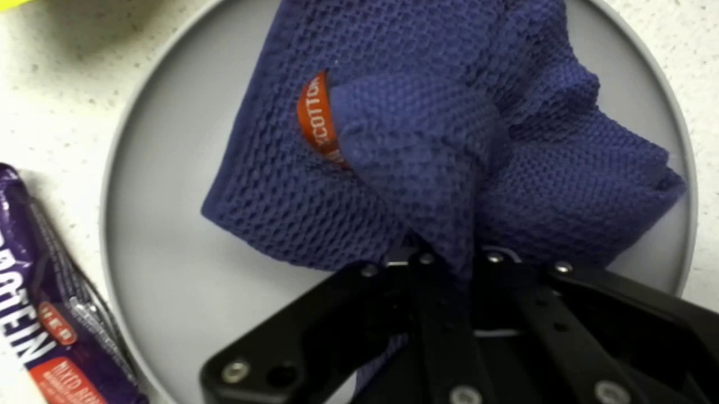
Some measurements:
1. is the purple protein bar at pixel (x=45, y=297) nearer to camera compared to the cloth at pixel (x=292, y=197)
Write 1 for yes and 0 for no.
0
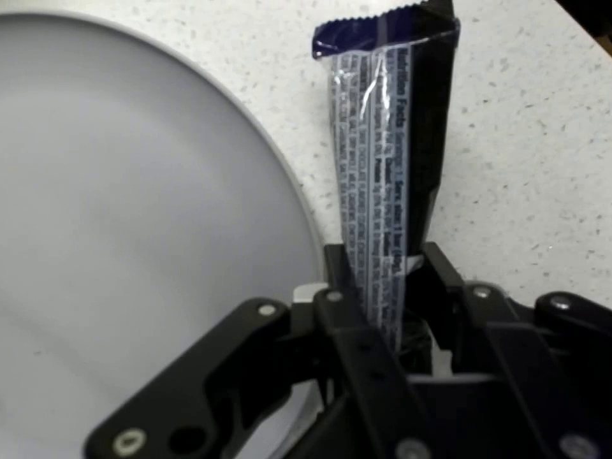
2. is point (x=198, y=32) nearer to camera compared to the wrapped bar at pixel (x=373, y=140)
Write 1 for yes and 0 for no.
0
